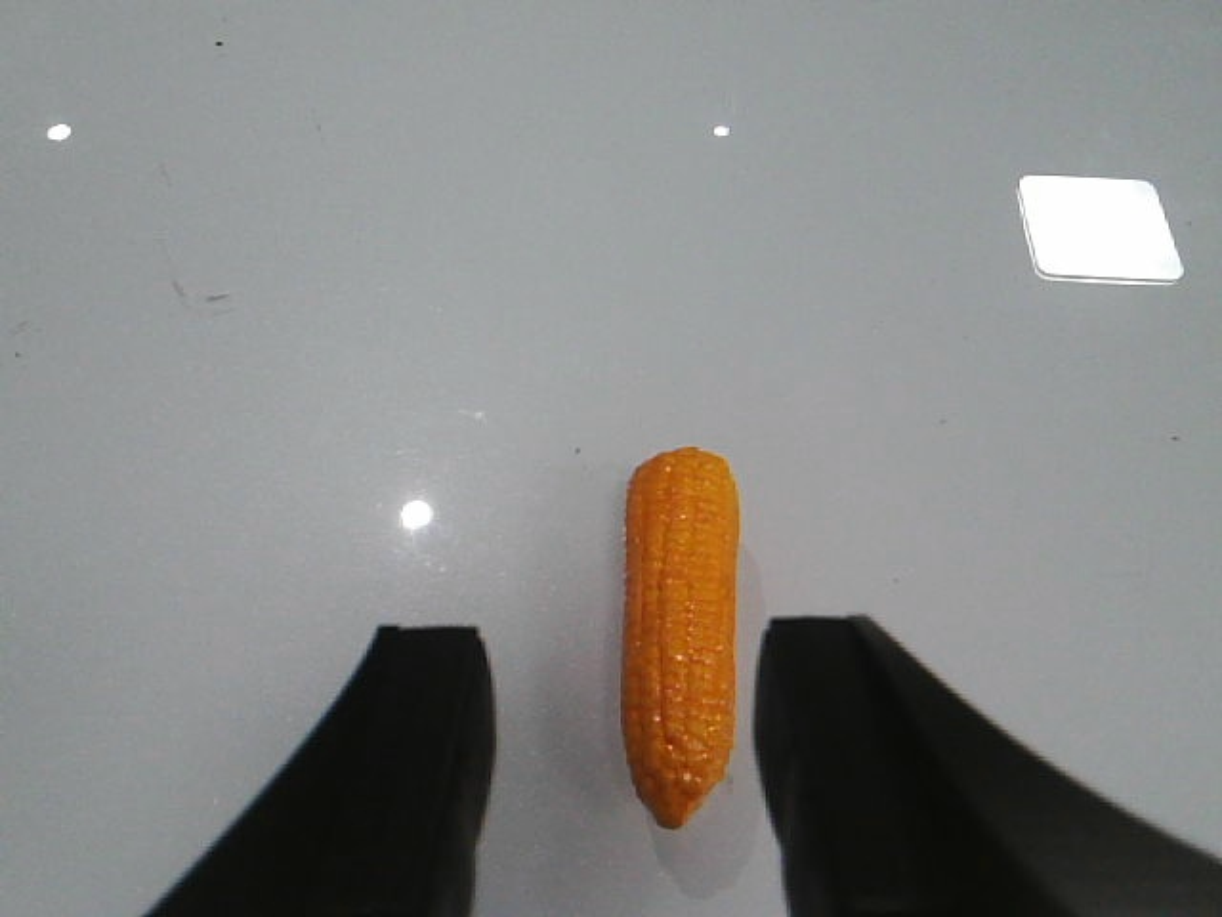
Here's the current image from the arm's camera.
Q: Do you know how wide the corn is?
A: That'd be about 3.8 cm.
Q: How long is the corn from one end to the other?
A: 13.4 cm or so.
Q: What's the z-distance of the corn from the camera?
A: About 30.5 cm from the camera.
